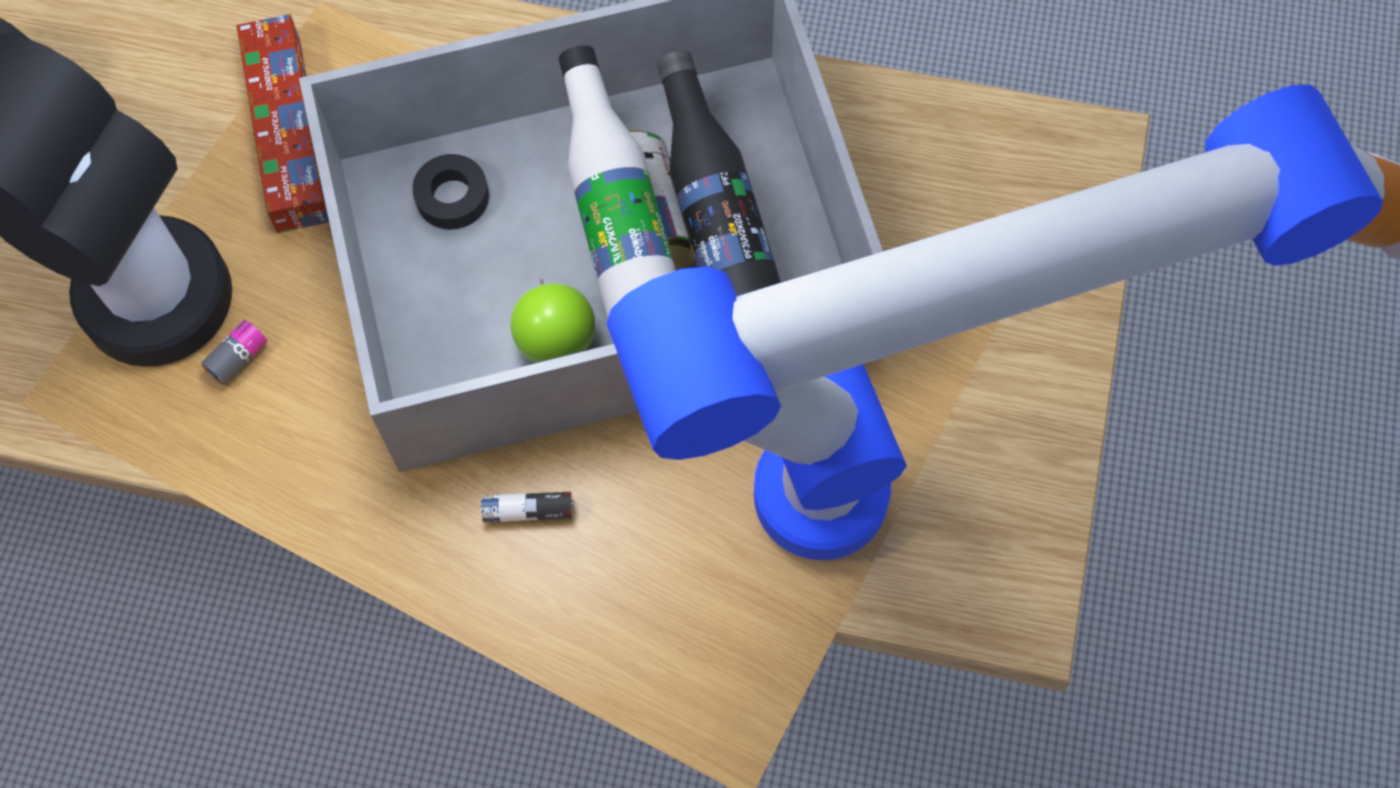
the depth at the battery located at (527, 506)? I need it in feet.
4.4 feet
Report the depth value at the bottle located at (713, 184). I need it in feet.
4.4 feet
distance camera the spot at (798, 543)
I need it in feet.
4.3 feet
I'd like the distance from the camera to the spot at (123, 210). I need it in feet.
4.1 feet
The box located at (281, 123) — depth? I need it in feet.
4.8 feet
